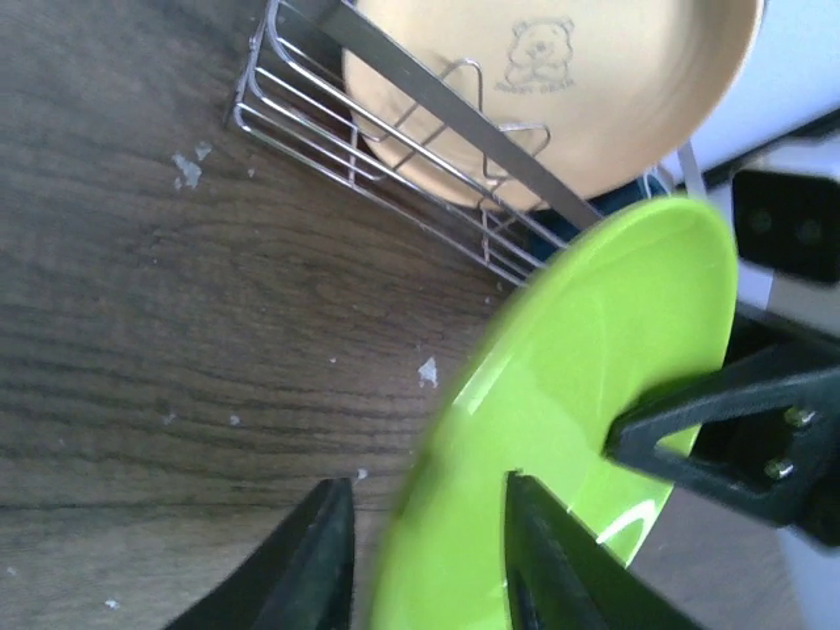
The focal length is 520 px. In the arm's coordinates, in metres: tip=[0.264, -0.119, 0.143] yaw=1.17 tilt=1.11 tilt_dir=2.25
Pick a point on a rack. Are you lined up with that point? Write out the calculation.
Rack: pixel (290, 101)
Going straight down, the gripper lands at: (171, 544)
Gap right in the picture ≈ 0.015 m
Gap up in the picture ≈ 0.234 m
Picture right, in the arm's axes = (cos(yaw), sin(yaw)) = (cos(1.17), sin(1.17)) = (0.390, 0.921)
Picture up, in the arm's axes = (-sin(yaw), cos(yaw)) = (-0.921, 0.390)
Move = gap right × picture right + gap up × picture up = 0.015 × (0.390, 0.921) + 0.234 × (-0.921, 0.390) = (-0.210, 0.105) m
Target = tip + move = (0.264, -0.119) + (-0.210, 0.105) = (0.054, -0.014) m
Distance to move = √((-0.210)² + 0.105²) = 0.235 m
Lined up (within 0.02 m)? 0.235 ≥ 0.02, so no
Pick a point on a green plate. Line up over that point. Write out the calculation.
Green plate: pixel (628, 315)
Going straight down, the gripper lands at: (171, 544)
Gap right in the picture ≈ 0.063 m
Gap up in the picture ≈ 0.055 m
Picture right, in the arm's axes = (cos(yaw), sin(yaw)) = (cos(1.17), sin(1.17)) = (0.390, 0.921)
Picture up, in the arm's axes = (-sin(yaw), cos(yaw)) = (-0.921, 0.390)
Move = gap right × picture right + gap up × picture up = 0.063 × (0.390, 0.921) + 0.055 × (-0.921, 0.390) = (-0.026, 0.079) m
Target = tip + move = (0.264, -0.119) + (-0.026, 0.079) = (0.238, -0.040) m
Distance to move = √((-0.026)² + 0.079²) = 0.083 m
Lined up already (within 0.02 m)? 0.083 ≥ 0.02, so no
